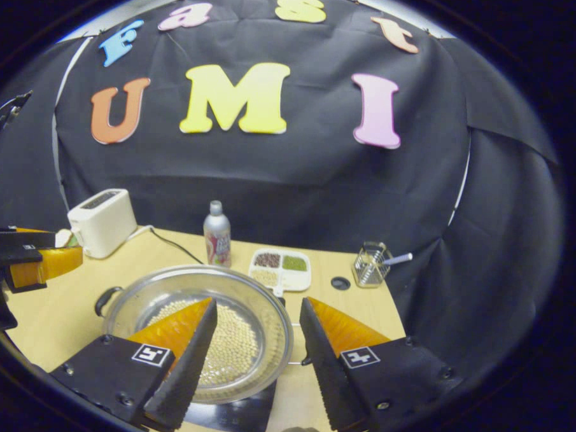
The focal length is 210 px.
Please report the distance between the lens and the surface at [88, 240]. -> About 0.368 metres.
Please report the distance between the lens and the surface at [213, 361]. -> About 0.222 metres.
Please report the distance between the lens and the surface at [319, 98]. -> About 0.533 metres.
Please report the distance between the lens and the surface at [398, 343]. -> About 0.066 metres.
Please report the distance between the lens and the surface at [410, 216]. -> About 0.681 metres.
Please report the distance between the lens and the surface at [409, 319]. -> About 0.741 metres.
